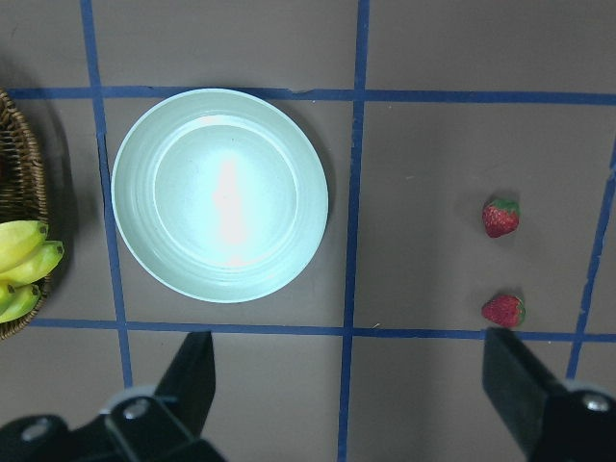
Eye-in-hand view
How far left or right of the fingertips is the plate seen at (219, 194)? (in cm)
10.8 cm left

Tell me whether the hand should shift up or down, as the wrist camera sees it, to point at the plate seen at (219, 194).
Up

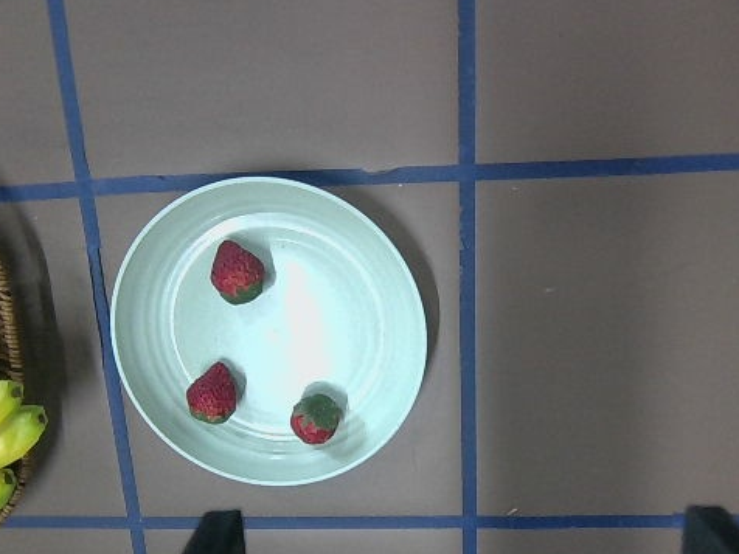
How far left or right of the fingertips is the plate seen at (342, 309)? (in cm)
6.1 cm left

